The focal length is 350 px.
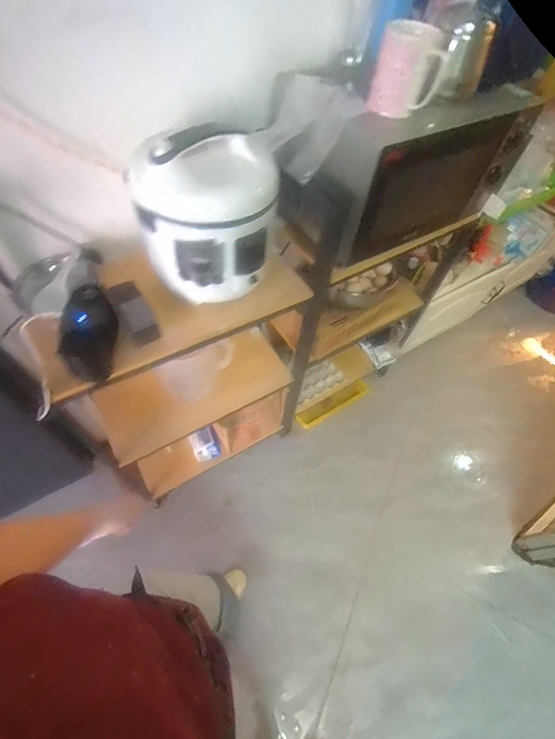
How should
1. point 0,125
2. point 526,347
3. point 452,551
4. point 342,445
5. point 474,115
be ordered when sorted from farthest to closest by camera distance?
point 526,347 > point 342,445 > point 452,551 > point 474,115 > point 0,125

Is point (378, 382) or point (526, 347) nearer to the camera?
point (378, 382)

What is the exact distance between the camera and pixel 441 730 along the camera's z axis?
1.038 metres

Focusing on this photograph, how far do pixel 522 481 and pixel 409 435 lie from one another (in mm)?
473

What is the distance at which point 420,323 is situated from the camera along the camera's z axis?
1508 millimetres

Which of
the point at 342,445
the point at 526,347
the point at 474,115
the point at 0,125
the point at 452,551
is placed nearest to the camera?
the point at 0,125

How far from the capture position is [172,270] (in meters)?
0.641

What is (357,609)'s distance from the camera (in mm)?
1184

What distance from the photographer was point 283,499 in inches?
55.26

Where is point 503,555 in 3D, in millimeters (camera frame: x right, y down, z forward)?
(877, 721, 1343)

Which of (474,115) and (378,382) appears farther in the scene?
(378,382)

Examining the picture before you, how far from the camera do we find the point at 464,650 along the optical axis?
1111 mm

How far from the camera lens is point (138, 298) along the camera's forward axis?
67.0cm

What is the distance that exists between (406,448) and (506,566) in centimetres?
55.0

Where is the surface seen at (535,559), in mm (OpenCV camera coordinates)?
(962, 710, 1291)

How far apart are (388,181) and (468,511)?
4.105ft

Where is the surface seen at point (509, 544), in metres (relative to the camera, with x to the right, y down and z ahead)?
(0.903, 0.680, 1.347)

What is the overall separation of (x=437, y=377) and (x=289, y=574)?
113.2cm

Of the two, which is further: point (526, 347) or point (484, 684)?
point (526, 347)

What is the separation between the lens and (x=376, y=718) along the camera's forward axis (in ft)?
3.409

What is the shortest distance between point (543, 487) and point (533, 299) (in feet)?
3.697

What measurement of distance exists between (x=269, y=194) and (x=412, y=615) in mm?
1352

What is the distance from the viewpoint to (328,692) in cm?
106.1
